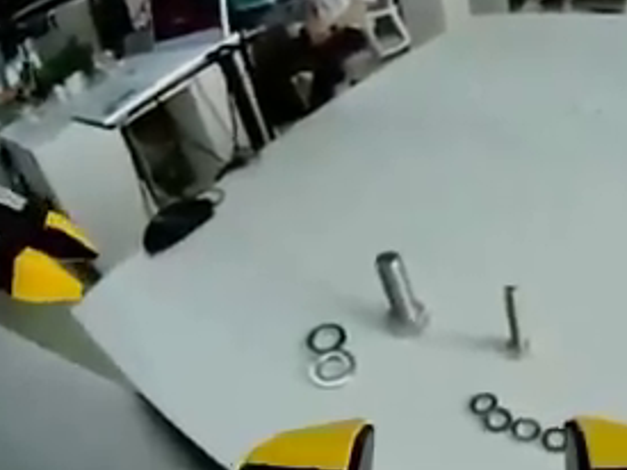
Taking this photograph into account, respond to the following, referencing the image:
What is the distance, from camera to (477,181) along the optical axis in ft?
1.650

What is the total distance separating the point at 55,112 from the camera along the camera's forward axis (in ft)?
8.115

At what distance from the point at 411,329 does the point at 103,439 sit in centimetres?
27.9

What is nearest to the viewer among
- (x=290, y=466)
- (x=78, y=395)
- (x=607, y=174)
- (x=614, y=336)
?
(x=290, y=466)

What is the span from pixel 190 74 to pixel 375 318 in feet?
1.702

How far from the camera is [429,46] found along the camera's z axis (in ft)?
3.332

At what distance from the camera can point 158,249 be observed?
2.043ft

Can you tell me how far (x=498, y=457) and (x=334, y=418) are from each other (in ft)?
0.387

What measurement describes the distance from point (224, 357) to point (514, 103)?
1.697 ft

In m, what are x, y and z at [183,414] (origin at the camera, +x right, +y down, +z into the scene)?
(-0.116, 0.147, 0.378)

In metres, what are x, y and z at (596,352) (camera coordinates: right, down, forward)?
(0.186, 0.084, 0.280)

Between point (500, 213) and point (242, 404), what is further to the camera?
point (500, 213)

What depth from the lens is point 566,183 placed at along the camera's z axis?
443mm

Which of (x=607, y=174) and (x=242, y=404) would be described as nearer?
(x=242, y=404)

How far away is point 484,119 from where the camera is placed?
620 millimetres

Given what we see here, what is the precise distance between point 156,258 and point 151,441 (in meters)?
0.281

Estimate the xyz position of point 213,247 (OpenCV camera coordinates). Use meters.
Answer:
(-0.123, 0.016, 0.582)

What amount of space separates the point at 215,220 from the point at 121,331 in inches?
7.87

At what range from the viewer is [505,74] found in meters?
0.748

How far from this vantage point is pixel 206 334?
45.3cm

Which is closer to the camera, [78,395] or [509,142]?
[78,395]

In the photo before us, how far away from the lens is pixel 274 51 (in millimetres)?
2551

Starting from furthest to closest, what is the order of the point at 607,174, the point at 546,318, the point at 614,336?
the point at 607,174
the point at 546,318
the point at 614,336
